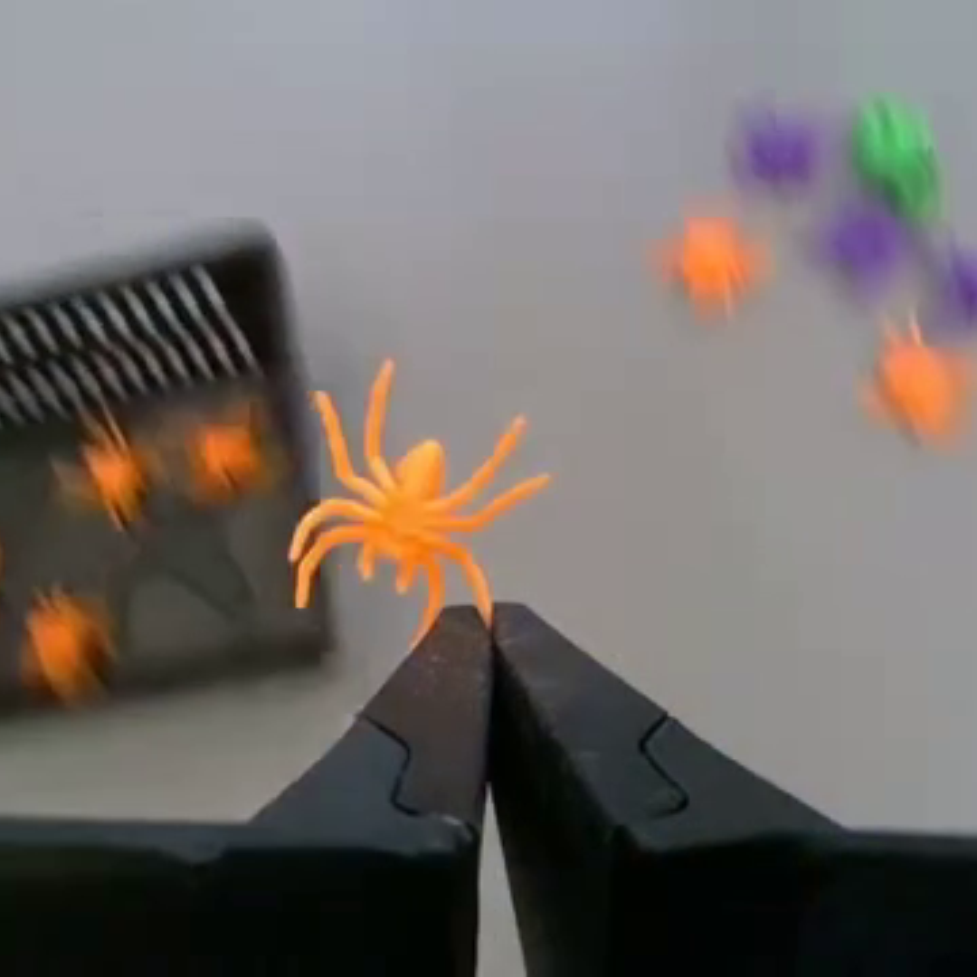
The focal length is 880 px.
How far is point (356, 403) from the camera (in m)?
0.26
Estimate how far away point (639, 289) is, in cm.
25.8
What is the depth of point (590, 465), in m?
0.25
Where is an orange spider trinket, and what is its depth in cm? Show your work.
Location: (926, 378)
Endpoints: (880, 358), (967, 408)
Size in the image = sqrt((967 - 880)^2 + (408 - 358)^2) = 100 px
True size: about 2.6 cm
Distance = focal length * true size / size in the image = 880 * 2.6 / 100 = 22.9 cm
